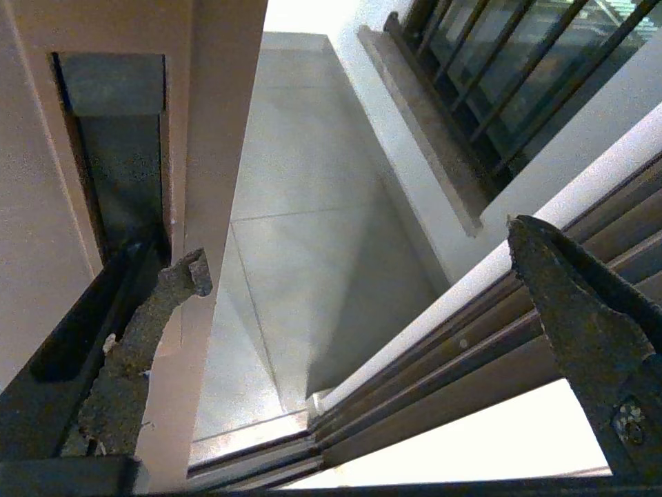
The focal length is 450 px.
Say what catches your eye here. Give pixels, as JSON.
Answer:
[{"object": "slot handle", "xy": [116, 172]}]

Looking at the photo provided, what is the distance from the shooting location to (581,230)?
1.251 ft

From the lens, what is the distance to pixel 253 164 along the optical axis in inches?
57.86

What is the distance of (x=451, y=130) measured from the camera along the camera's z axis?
147.2 centimetres

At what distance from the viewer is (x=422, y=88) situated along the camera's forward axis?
60.36 inches

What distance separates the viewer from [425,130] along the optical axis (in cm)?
144.3

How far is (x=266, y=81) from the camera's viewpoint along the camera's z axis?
5.365ft

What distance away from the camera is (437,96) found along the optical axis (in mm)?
1517
